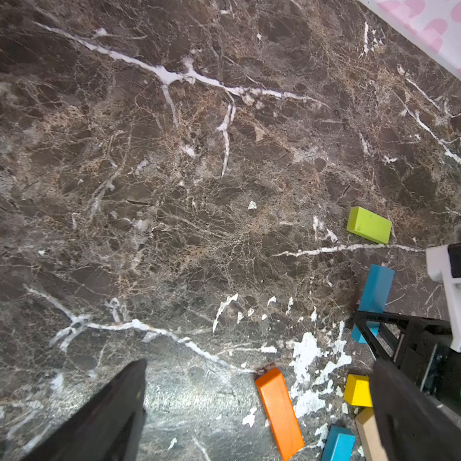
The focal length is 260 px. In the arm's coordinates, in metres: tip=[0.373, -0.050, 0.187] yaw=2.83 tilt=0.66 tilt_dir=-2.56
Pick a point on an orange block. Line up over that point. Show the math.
Orange block: pixel (271, 383)
Spot straight below the gripper: (181, 292)
Gap right in the image ≈ 0.093 m
Gap up in the image ≈ -0.098 m
Image right, in the arm's axes = (cos(yaw), sin(yaw)) = (cos(2.83), sin(2.83)) = (-0.952, 0.307)
Image up, in the arm's axes = (-sin(yaw), cos(yaw)) = (-0.307, -0.952)
Move = gap right × image right + gap up × image up = 0.093 × (-0.952, 0.307) + (-0.098) × (-0.307, -0.952) = (-0.058, 0.122) m
Goal = tip + move = (0.373, -0.050) + (-0.058, 0.122) = (0.315, 0.072) m
Distance to move = √((-0.058)² + 0.122²) = 0.135 m
Lined up before moving (within 0.02 m)? 0.135 ≥ 0.02, so no
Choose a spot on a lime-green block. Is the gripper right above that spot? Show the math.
Lime-green block: pixel (371, 226)
Spot straight below the gripper: (181, 292)
Gap right in the image ≈ 0.231 m
Gap up in the image ≈ 0.063 m
Image right, in the arm's axes = (cos(yaw), sin(yaw)) = (cos(2.83), sin(2.83)) = (-0.952, 0.307)
Image up, in the arm's axes = (-sin(yaw), cos(yaw)) = (-0.307, -0.952)
Move = gap right × image right + gap up × image up = 0.231 × (-0.952, 0.307) + 0.063 × (-0.307, -0.952) = (-0.239, 0.011) m
Goal = tip + move = (0.373, -0.050) + (-0.239, 0.011) = (0.134, -0.039) m
Distance to move = √((-0.239)² + 0.011²) = 0.239 m
Lined up (within 0.02 m)? 0.239 ≥ 0.02, so no
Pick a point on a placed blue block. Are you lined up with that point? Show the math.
Placed blue block: pixel (340, 439)
Spot straight below the gripper: (181, 292)
Gap right in the image ≈ 0.188 m
Gap up in the image ≈ -0.183 m
Image right, in the arm's axes = (cos(yaw), sin(yaw)) = (cos(2.83), sin(2.83)) = (-0.952, 0.307)
Image up, in the arm's axes = (-sin(yaw), cos(yaw)) = (-0.307, -0.952)
Move = gap right × image right + gap up × image up = 0.188 × (-0.952, 0.307) + (-0.183) × (-0.307, -0.952) = (-0.123, 0.232) m
Goal = tip + move = (0.373, -0.050) + (-0.123, 0.232) = (0.250, 0.182) m
Distance to move = √((-0.123)² + 0.232²) = 0.263 m
Lined up (within 0.02 m)? 0.263 ≥ 0.02, so no
